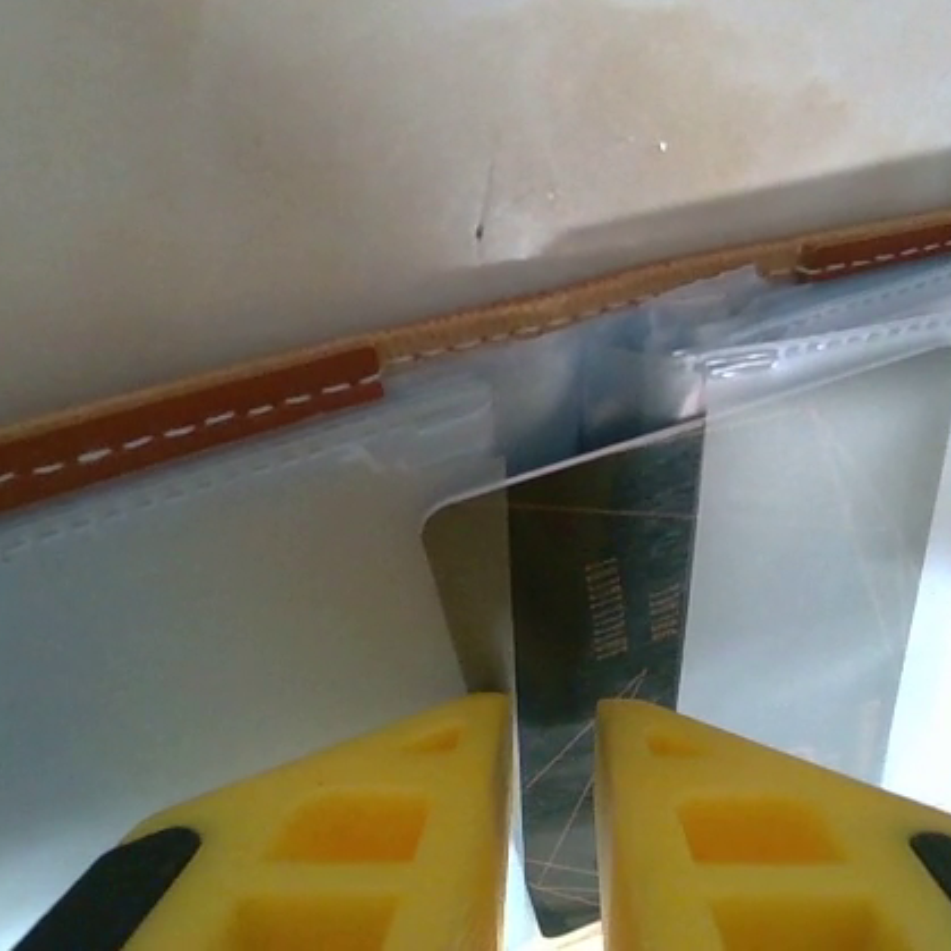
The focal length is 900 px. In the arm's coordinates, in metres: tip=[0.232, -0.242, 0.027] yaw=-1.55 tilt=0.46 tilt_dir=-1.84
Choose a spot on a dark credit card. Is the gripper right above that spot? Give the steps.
Dark credit card: at (598, 588)
Spot straight below the gripper: (550, 731)
Gap right in the picture ≈ 0.005 m
Gap up in the picture ≈ 0.019 m
Picture right, in the arm's axes = (cos(yaw), sin(yaw)) = (cos(-1.55), sin(-1.55)) = (0.021, -1.000)
Picture up, in the arm's axes = (-sin(yaw), cos(yaw)) = (1.000, 0.021)
Move = gap right × picture right + gap up × picture up = 0.005 × (0.021, -1.000) + 0.019 × (1.000, 0.021) = (0.019, -0.005) m
New position = tip + move = (0.232, -0.242) + (0.019, -0.005) = (0.251, -0.247) m
Distance to move = √(0.019² + (-0.005)²) = 0.01965 m
Lined up (within 0.02 m)? 0.01965 < 0.02, so yes
